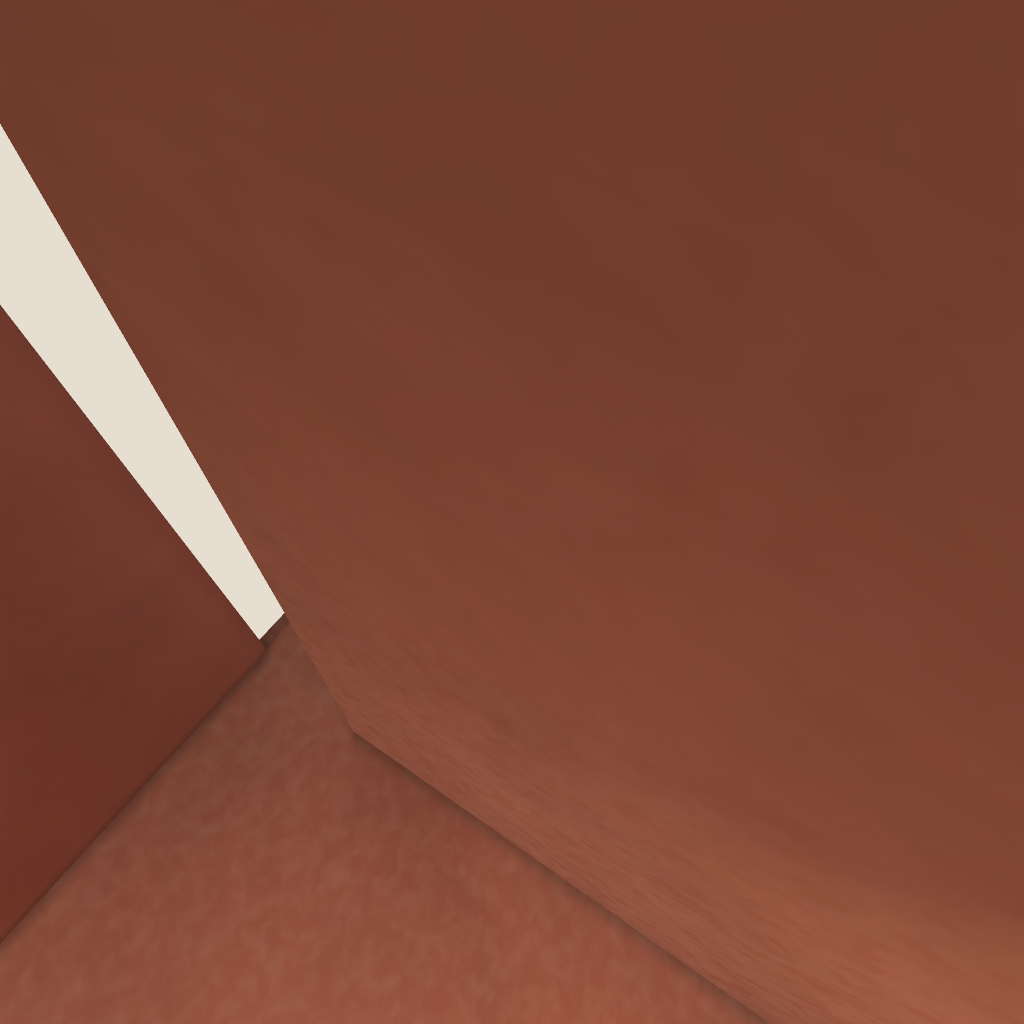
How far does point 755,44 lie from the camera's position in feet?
0.354

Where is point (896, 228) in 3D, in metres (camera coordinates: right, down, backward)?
(0.088, -0.065, -0.117)

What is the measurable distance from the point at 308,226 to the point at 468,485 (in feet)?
0.457

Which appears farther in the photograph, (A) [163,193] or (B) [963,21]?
(A) [163,193]

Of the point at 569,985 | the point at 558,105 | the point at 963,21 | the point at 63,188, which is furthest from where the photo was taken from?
the point at 569,985

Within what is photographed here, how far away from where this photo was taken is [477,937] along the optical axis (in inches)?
54.88

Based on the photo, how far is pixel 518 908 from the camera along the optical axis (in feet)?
4.729

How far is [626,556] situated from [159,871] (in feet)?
5.820

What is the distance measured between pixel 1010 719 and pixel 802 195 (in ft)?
0.712

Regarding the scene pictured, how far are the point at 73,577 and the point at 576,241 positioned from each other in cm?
113.0

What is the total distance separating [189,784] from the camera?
1490 mm

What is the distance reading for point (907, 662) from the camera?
0.208m

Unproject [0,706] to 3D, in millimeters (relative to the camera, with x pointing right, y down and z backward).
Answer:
(-920, 350, -922)

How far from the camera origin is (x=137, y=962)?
1.274 metres

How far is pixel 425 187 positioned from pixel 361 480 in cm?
21.0

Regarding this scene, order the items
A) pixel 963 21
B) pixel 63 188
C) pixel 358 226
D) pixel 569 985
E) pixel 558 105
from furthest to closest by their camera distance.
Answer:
pixel 569 985
pixel 63 188
pixel 358 226
pixel 558 105
pixel 963 21

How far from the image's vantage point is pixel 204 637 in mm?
1367

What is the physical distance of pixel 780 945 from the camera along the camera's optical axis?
0.675m

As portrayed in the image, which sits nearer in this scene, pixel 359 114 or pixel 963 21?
pixel 963 21

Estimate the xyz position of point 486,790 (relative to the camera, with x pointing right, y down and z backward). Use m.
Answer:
(-0.052, 0.572, -1.053)

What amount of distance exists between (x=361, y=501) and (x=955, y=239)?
0.335 meters

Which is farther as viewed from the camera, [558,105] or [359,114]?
[359,114]

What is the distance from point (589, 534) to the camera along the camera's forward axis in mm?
258
